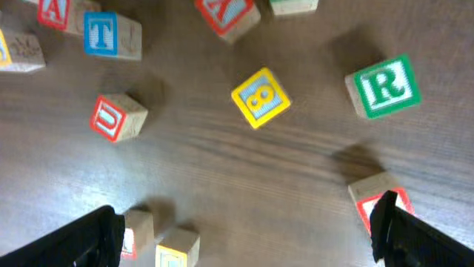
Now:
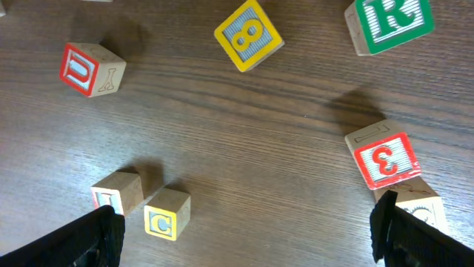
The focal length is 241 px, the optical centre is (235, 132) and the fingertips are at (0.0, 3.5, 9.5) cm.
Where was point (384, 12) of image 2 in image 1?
[379, 85]
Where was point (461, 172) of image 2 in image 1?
[460, 223]
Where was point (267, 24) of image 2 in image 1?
[278, 89]
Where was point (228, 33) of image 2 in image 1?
[243, 95]
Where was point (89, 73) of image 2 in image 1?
[116, 122]
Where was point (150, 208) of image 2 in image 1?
[162, 247]
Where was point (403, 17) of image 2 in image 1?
[395, 90]
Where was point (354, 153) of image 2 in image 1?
[357, 202]
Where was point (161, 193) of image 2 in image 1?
[172, 233]
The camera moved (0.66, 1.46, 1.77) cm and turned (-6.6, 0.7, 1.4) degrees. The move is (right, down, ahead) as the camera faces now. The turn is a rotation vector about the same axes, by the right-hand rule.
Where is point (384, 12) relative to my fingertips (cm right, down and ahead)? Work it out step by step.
In image 1: (379, 85)
Lens distortion: small
With the camera's turn undone = (379, 85) rotated by (6.6, -0.7, -1.4) degrees = (378, 52)
Shift in y = 52 - 12 = 40 px
Pixels from centre = 52 - 132 = -80 px
Depth = (focal length × move down - pixels from centre × move ahead) / shift = (241 × 1.46 - (-80) × 1.77) / 40 = (351.86 - (-141.6)) / 40 = 493.46 / 40 = 12.3 cm
Right of the camera = (x - centre x) × depth / focal length = (384 - 235) × 12.3 / 241 = 7.6 cm
Down from the camera = (y - centre y) × depth / focal length = (12 - 132) × 12.3 / 241 = -6.1 cm
From the fingertips = (right, down, depth) - fingertips = (7.6, -6.1, 12.3) - (0.0, 3.5, 9.5) = (7.6, -9.6, 2.8) cm
Between the fingers? no
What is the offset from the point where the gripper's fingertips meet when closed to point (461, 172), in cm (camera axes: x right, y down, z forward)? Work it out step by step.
In image 1: (460, 223)
Lens distortion: small
With the camera's turn undone = (460, 223) rotated by (6.6, -0.7, -1.4) degrees = (449, 187)
Shift in y = 187 - 172 = 15 px
Pixels from centre = 187 - 132 = 55 px
Depth = (focal length × move down - pixels from centre × move ahead) / shift = (241 × 1.46 - 55 × 1.77) / 15 = (351.86 - 97.35) / 15 = 254.51 / 15 = 17.0 cm
Right of the camera ≈ 16.2 cm
Down from the camera ≈ 2.8 cm
From the fingertips = (right, down, depth) - fingertips = (16.2, 2.8, 17.0) - (0.0, 3.5, 9.5) = (16.2, -0.7, 7.5) cm
Between the fingers? no
